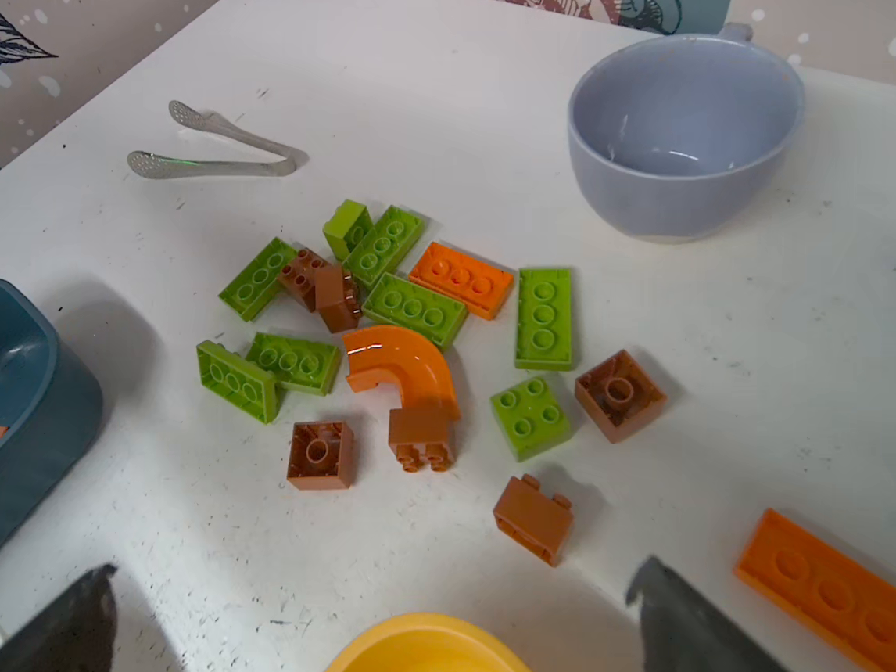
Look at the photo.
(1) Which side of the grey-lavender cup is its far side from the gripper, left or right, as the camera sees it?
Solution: Right
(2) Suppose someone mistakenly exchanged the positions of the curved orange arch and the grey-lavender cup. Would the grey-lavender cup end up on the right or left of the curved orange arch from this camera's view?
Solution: Left
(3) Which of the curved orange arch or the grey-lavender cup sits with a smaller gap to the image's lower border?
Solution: The curved orange arch
